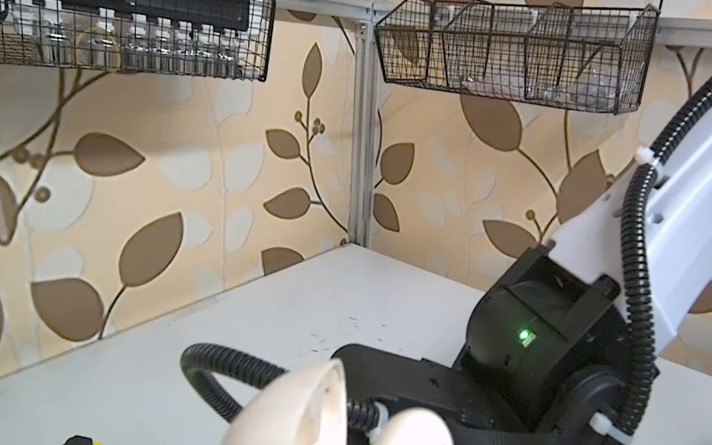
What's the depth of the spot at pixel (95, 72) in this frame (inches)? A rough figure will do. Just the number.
26
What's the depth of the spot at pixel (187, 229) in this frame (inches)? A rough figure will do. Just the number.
31
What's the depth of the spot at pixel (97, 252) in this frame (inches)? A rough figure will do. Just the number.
27
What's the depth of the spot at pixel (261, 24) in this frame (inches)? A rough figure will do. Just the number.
24
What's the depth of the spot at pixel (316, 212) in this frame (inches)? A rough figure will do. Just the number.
39
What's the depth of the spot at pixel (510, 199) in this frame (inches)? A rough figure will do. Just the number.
34
